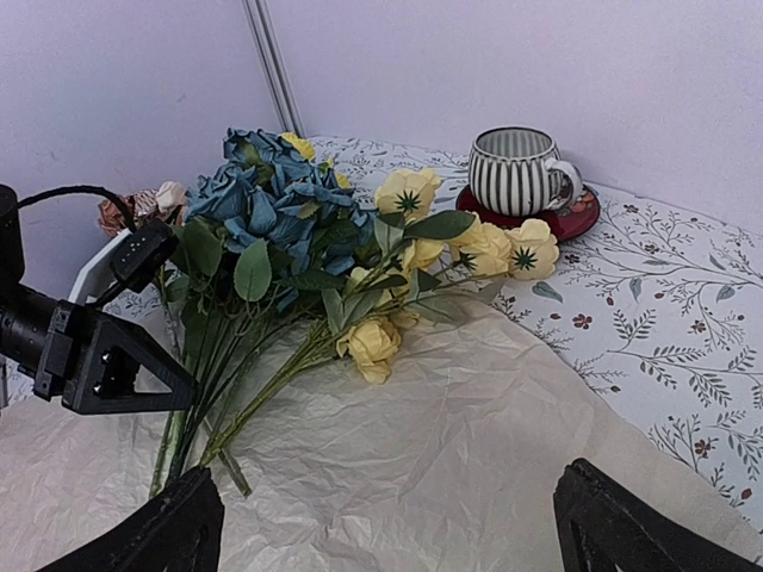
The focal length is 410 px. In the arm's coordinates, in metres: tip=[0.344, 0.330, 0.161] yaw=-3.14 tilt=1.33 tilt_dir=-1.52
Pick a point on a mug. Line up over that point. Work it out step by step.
Mug: pixel (518, 172)
Spot straight below the gripper: below the image
Error right in the image: about 0.116 m
Error up in the image: about 0.308 m
Image right, in the arm's axes = (cos(yaw), sin(yaw)) = (cos(-3.14), sin(-3.14)) = (-1.000, -0.002)
Image up, in the arm's axes = (-sin(yaw), cos(yaw)) = (0.002, -1.000)
Move = error right * image right + error up * image up = 0.116 * (-1.000, -0.002) + 0.308 * (0.002, -1.000) = (-0.115, -0.308) m
Goal = tip + move = (0.344, 0.330) + (-0.115, -0.308) = (0.229, 0.022) m
Length of the move = sqrt((-0.115)^2 + (-0.308)^2) = 0.329 m
Lined up to begin with (within 0.02 m)? 0.329 >= 0.02, so no
